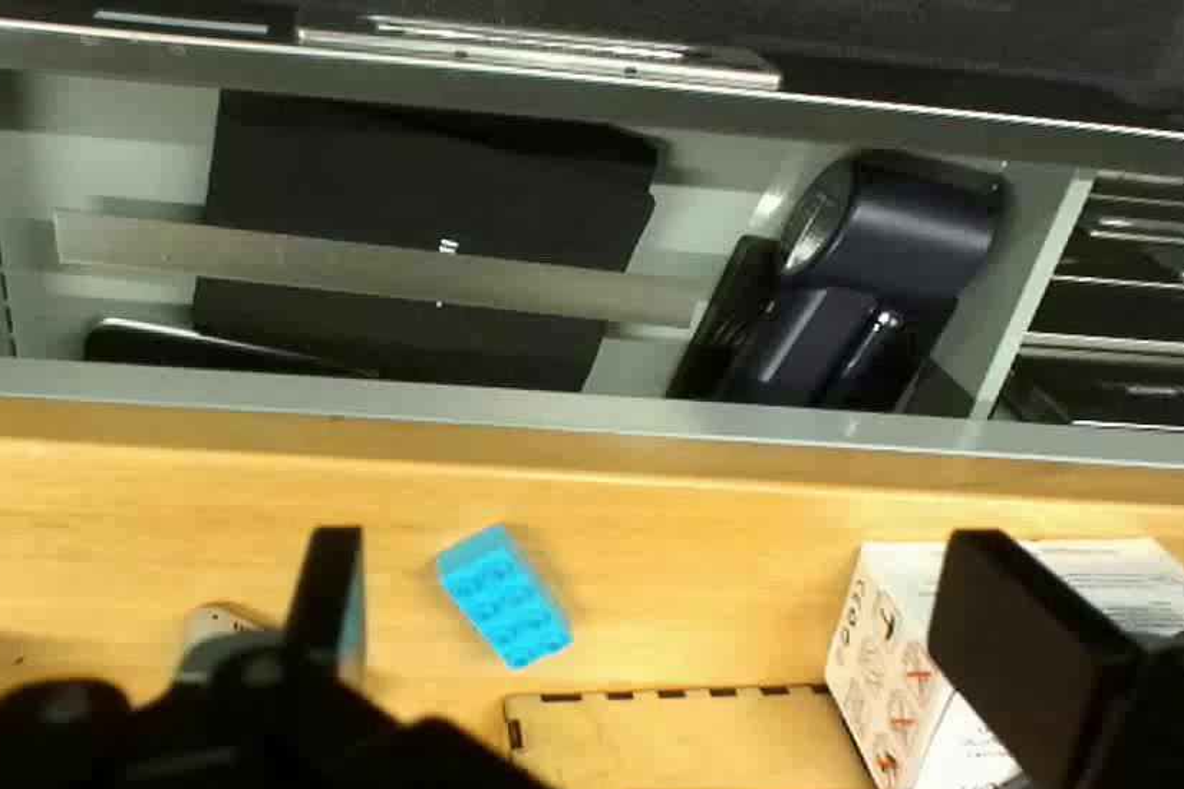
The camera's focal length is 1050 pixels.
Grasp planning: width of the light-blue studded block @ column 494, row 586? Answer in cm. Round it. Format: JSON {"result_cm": 4}
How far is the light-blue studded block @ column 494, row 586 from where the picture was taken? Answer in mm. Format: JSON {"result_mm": 503}
